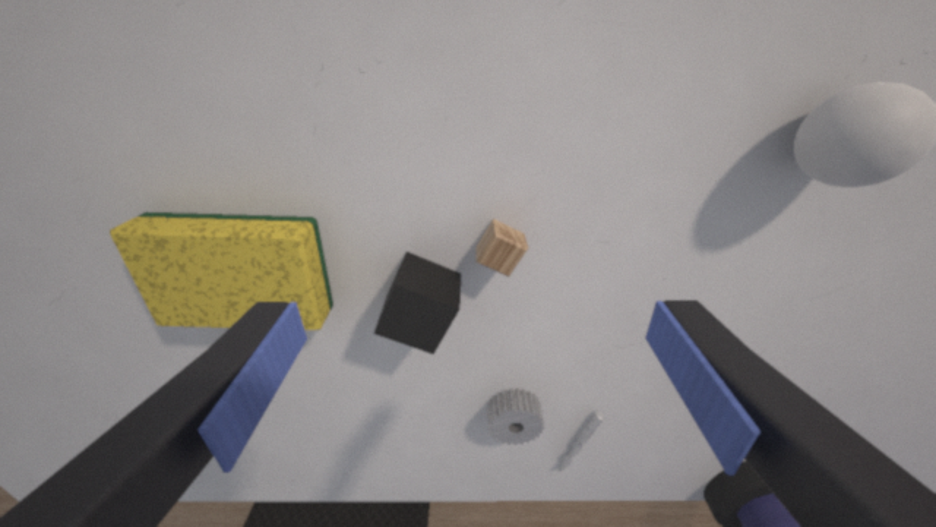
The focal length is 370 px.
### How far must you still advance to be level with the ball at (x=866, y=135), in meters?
0.075 m

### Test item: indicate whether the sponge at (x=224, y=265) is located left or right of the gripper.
left

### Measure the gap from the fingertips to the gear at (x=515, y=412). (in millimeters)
186 mm

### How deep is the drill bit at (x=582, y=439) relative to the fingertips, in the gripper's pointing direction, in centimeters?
10.6 cm

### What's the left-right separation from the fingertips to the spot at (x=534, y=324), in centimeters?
right 4.0 cm

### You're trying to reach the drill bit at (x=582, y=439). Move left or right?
right

